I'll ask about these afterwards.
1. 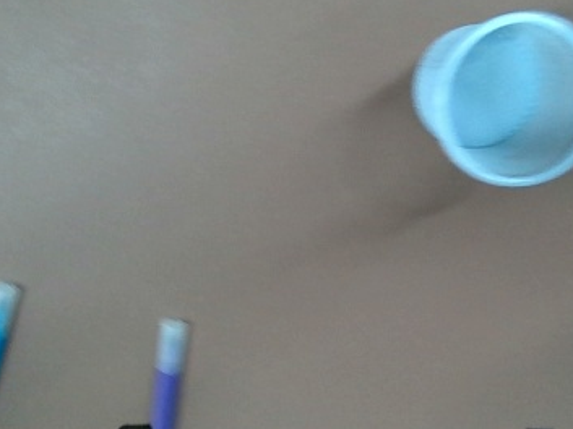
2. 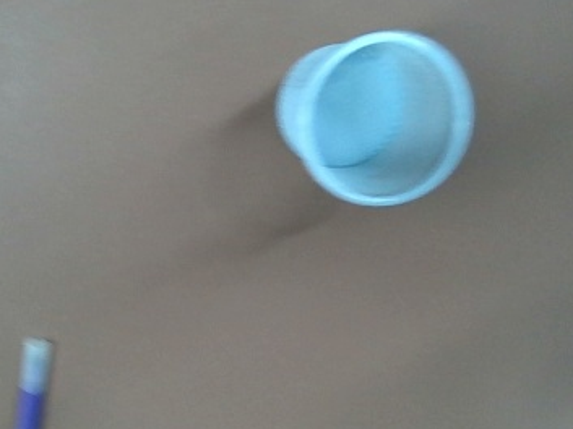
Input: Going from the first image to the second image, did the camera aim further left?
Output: no
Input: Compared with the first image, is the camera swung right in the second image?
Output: yes
